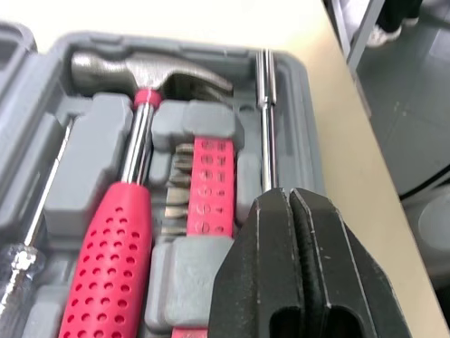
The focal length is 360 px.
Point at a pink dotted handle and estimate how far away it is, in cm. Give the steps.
Pixel: (97, 308)
Endpoints: (66, 305), (139, 319)
Apparent span = √((139 − 66)² + (319 − 305)²) = 74 px
Physical span ≈ 2.1 cm
Distance = focal length × physical span ÷ apparent span = 360 × 2.1 ÷ 74 = 10.2 cm
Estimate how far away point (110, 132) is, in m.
0.141
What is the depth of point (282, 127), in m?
0.166
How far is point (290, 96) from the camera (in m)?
0.172
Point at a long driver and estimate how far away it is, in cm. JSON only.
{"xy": [266, 117], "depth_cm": 15.6}
